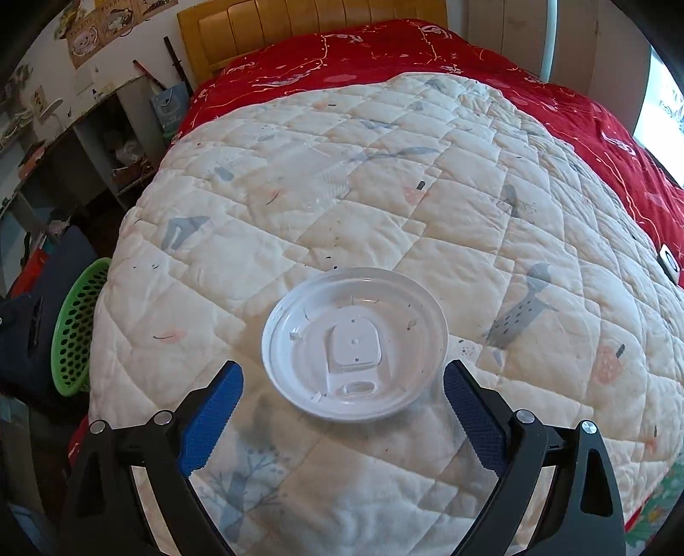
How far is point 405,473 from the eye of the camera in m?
0.10

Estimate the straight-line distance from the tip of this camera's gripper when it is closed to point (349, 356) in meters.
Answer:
0.005

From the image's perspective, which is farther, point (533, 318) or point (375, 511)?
point (533, 318)

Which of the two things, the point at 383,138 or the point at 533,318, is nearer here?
the point at 533,318

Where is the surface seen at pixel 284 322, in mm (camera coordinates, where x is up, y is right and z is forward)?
(-17, -31, 143)

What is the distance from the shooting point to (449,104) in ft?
1.21

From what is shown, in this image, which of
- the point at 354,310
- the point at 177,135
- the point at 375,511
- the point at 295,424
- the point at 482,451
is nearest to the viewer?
the point at 482,451

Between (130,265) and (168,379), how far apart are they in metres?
0.13

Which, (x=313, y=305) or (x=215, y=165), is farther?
(x=215, y=165)

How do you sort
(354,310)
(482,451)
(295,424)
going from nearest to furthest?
(482,451), (295,424), (354,310)

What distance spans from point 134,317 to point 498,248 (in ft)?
0.94

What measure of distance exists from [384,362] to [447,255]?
9.4 centimetres

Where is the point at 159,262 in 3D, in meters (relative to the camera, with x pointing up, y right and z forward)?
(0.024, -0.153, 0.183)

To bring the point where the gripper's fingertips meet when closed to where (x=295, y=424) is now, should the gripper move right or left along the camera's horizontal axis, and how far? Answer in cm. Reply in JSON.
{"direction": "left", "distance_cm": 2.5}

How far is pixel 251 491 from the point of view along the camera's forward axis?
0.10 meters

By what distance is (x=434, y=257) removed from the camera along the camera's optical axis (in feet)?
0.58

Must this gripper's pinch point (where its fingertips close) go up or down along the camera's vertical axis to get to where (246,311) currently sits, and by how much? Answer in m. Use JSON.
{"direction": "up", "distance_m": 0.023}

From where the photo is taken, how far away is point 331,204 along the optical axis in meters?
0.22

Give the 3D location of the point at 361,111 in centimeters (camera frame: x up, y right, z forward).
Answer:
(27.4, 3.1, 33.3)

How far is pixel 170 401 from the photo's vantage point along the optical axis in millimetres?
125

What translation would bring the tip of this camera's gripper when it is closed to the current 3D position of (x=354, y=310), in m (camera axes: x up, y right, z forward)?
(0.025, 0.006, 0.020)

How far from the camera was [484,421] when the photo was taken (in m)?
0.07

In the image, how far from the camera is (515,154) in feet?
0.87

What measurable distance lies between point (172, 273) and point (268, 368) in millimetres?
123

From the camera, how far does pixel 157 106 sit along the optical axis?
1.01 meters

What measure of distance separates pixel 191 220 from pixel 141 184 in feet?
5.52

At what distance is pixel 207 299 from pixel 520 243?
0.24 meters
